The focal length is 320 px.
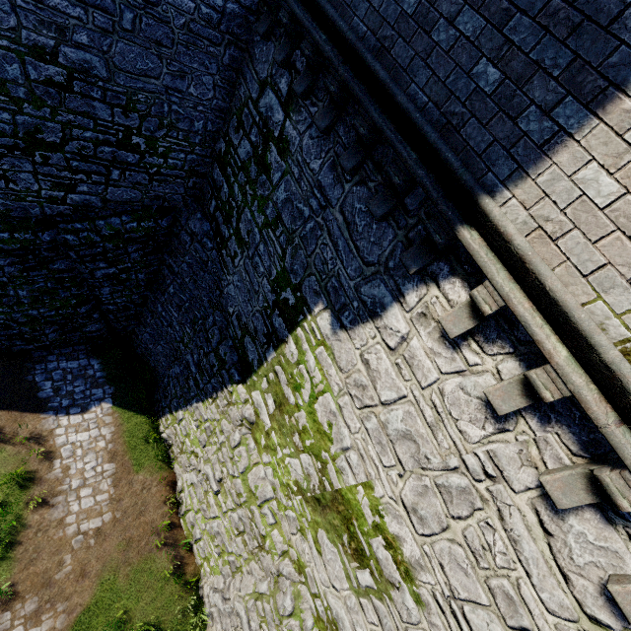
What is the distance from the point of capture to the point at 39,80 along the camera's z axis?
20.5ft

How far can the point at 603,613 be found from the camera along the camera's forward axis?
319cm

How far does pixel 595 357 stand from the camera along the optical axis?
2656mm

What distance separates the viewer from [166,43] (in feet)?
21.5

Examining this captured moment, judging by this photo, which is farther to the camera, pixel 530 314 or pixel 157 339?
pixel 157 339

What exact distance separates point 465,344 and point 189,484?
35.7 feet

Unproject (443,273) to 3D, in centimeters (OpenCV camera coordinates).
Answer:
(167, -55, 413)

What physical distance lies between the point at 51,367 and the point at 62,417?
196 cm

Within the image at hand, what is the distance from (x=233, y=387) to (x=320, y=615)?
573cm

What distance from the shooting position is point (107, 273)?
1039cm

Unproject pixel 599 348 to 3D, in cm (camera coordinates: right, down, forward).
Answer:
(232, 27, 258)

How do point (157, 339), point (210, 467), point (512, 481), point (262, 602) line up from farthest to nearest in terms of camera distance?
point (157, 339), point (210, 467), point (262, 602), point (512, 481)

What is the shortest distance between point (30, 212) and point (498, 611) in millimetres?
12696

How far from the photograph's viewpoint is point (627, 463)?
8.60 feet

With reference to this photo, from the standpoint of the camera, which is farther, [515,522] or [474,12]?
[515,522]

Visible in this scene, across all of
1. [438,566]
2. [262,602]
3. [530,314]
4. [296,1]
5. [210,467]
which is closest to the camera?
[530,314]

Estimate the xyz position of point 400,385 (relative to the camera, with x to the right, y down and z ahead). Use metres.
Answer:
(1.31, 1.07, 4.84)

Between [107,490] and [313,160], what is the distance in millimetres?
12037

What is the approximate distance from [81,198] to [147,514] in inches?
401

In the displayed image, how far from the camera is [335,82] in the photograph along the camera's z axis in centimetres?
477

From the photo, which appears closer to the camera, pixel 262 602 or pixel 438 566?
pixel 438 566

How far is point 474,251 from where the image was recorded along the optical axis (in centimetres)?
338

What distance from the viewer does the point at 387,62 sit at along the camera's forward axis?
12.7 feet
